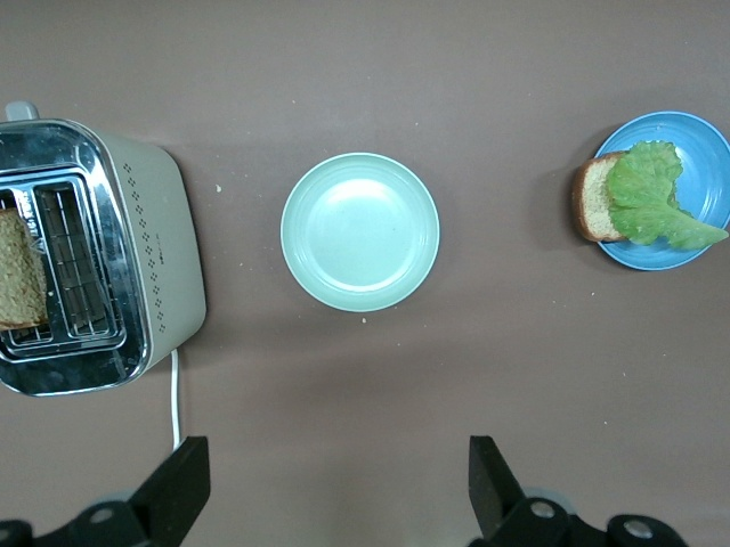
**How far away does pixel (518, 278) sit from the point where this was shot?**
Roughly 593 mm.

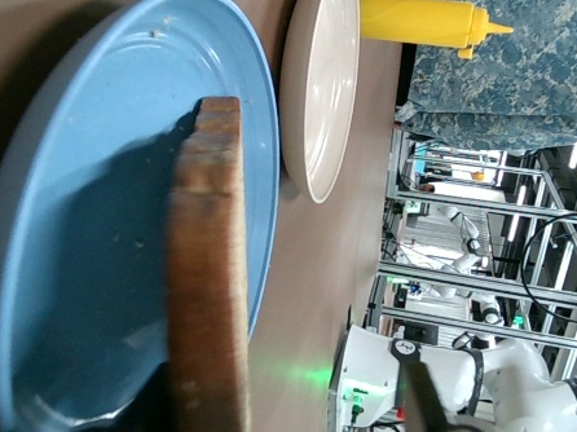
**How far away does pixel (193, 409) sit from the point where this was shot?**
Roughly 134 mm.

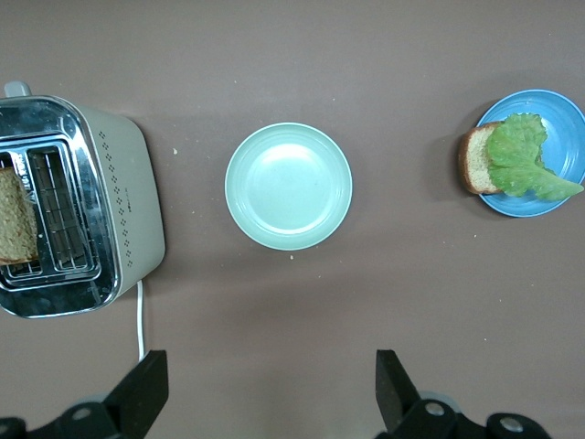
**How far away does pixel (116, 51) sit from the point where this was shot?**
Roughly 535 mm.

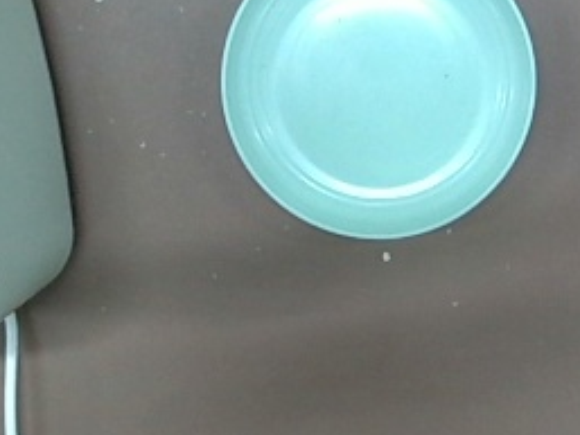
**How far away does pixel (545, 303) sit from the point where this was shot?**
Roughly 592 mm.

